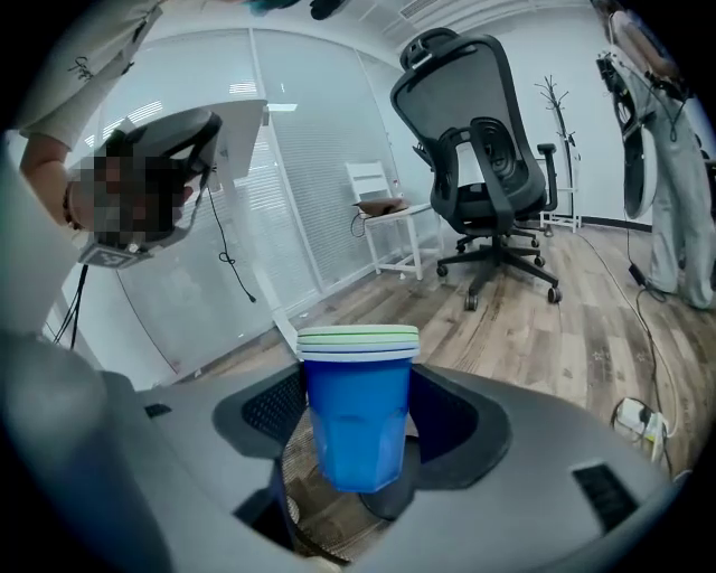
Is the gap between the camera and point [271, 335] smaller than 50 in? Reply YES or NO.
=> YES
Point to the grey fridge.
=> I can't find the grey fridge in this picture.
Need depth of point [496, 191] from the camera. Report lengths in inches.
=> The depth is 16.6 in.
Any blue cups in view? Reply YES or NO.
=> YES
